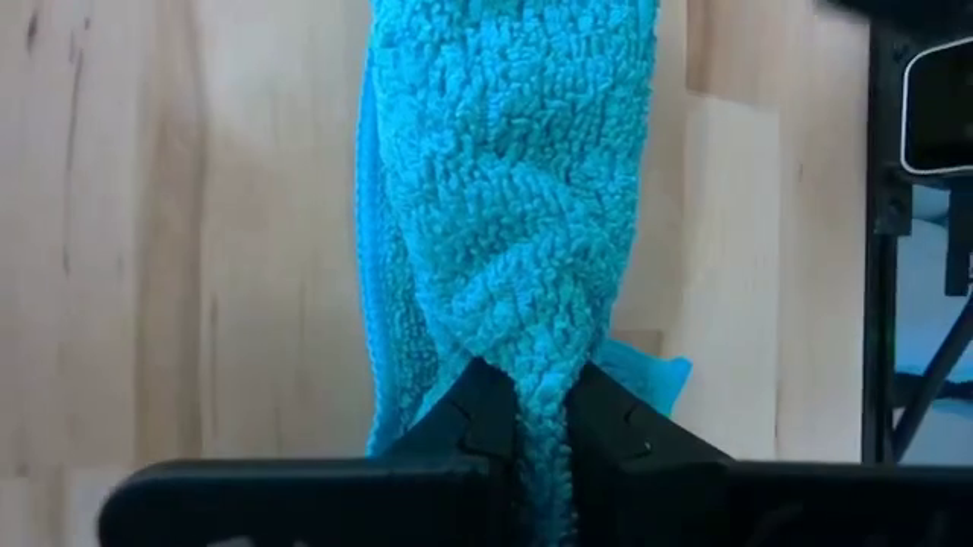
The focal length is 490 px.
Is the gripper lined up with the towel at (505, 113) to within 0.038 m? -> no
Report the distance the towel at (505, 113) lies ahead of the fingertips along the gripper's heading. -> approximately 0.8 cm
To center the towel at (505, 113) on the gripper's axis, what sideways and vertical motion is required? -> left 0.7 cm; up 5.3 cm
